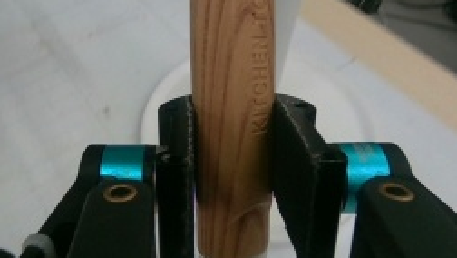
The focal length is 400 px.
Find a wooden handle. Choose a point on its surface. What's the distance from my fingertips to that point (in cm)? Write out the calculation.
Where the fingertips would meet: at (222, 144), depth ≈ 11.2 cm
Wooden handle: at (233, 28), depth ≈ 9.3 cm
Ahead = object depth − fingertip depth = 9.3 − 11.2 = -1.9 cm
Right of the fingertips ≈ 0.1 cm
Down from the fingertips ≈ -2.9 cm
Distance = √(ahead² + right² + down²) = √((-1.9)² + 0.1² + (-2.9)²) = 3.5 cm
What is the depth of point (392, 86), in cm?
38.5
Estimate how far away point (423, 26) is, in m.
1.40
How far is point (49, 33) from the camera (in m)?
0.45
